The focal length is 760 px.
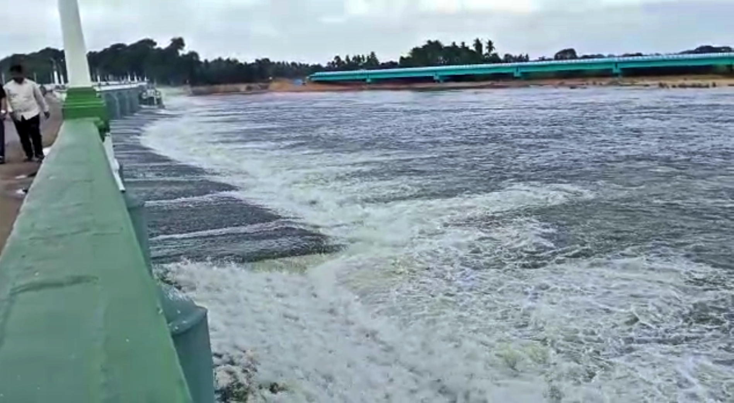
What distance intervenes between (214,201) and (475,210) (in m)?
4.21

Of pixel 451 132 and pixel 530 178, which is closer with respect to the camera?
pixel 530 178

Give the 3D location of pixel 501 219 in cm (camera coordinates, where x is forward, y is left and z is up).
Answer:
(1032, -183, -24)

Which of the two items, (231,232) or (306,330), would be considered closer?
(306,330)

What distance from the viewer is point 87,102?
6.34 metres

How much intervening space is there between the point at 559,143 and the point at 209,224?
1443 cm

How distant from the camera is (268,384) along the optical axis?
520 centimetres

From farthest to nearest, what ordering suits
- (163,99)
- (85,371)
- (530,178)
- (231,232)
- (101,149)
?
(163,99)
(530,178)
(231,232)
(101,149)
(85,371)

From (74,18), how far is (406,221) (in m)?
5.23

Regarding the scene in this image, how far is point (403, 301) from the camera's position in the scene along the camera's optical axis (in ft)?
22.5

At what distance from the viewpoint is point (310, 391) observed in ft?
16.9

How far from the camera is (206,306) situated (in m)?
6.58

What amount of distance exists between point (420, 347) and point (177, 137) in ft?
72.0

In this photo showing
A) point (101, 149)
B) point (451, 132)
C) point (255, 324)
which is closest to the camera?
point (101, 149)

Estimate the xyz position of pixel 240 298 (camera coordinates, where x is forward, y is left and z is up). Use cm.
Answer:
(700, 117, -90)

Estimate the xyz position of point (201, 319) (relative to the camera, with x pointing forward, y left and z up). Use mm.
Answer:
(1718, 375, -268)

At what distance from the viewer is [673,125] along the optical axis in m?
27.5

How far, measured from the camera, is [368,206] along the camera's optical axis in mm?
11406

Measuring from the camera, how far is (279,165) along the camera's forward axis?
1736cm

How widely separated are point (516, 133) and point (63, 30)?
2170 cm

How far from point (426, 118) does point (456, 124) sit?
5.51 metres

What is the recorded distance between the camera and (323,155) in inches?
776

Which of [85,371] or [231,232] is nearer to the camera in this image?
[85,371]
